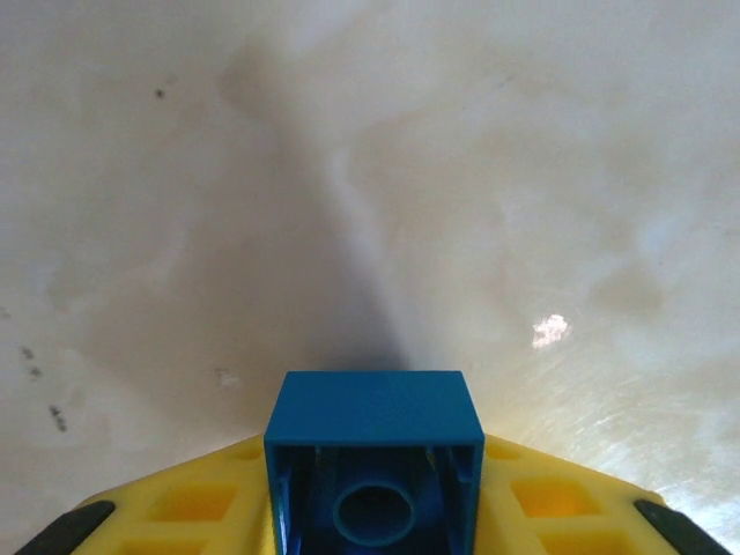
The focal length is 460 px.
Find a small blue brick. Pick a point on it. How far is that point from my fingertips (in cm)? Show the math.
Where the fingertips would meet: pixel (373, 454), depth ~ 9.3 cm
Small blue brick: pixel (338, 457), depth ~ 7.8 cm
Ahead = object depth - fingertip depth = 7.8 - 9.3 = -1.5 cm
Right of the fingertips ~ -0.6 cm
Down from the fingertips ~ -0.5 cm
Straight-line distance = sqrt(ahead**2 + right**2 + down**2) = sqrt((-1.5)**2 + (-0.6)**2 + (-0.5)**2) = 1.7 cm
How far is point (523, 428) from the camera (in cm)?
9.6
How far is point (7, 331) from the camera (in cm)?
9.3
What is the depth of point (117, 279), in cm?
8.8
